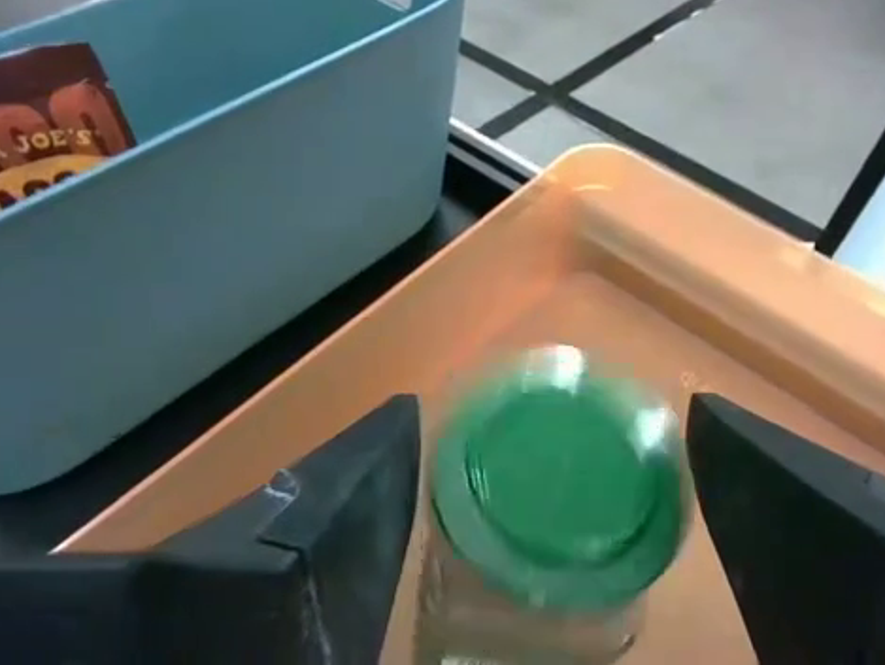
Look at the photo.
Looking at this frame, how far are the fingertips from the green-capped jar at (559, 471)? 1.2 centimetres
